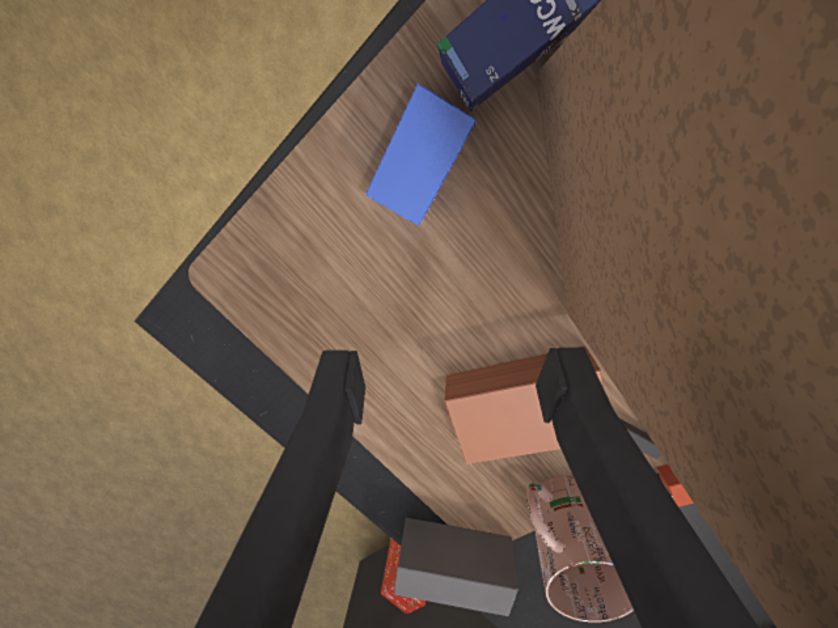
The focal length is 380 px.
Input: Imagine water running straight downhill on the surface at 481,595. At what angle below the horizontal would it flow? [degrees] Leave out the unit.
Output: 0
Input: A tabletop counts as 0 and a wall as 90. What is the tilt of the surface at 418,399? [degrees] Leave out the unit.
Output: 0
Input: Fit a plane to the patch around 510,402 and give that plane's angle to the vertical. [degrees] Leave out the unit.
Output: 90
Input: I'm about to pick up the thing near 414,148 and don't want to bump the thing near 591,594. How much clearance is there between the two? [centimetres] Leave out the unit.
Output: 24
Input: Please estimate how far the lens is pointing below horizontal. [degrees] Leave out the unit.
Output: 67
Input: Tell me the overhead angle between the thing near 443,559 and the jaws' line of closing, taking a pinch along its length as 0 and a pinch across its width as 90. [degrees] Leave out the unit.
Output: 8
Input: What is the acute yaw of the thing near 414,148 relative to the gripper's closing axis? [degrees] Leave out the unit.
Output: 60
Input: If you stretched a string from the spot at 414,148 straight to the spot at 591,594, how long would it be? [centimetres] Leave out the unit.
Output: 38
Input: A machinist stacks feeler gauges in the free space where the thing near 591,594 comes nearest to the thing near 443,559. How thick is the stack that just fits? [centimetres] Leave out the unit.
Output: 4
